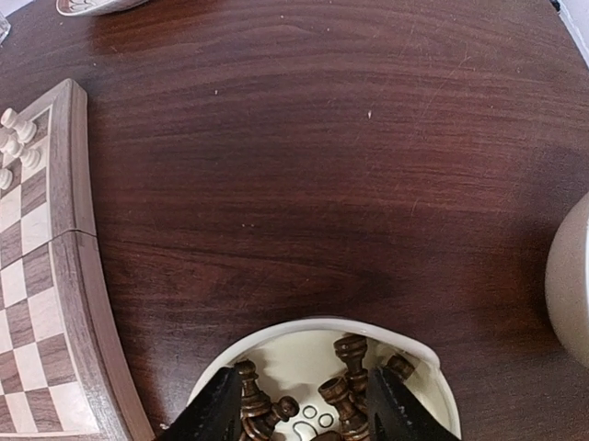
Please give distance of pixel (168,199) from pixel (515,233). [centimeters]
Just about 21.9 centimeters.
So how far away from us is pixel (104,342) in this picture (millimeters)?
Its depth is about 145 millimeters.
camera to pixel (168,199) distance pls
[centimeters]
18.3 centimeters, roughly.
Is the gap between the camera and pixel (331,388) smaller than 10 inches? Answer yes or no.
yes
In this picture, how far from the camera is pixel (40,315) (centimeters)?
Looks like 14.3 centimeters.
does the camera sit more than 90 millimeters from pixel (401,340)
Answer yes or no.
yes
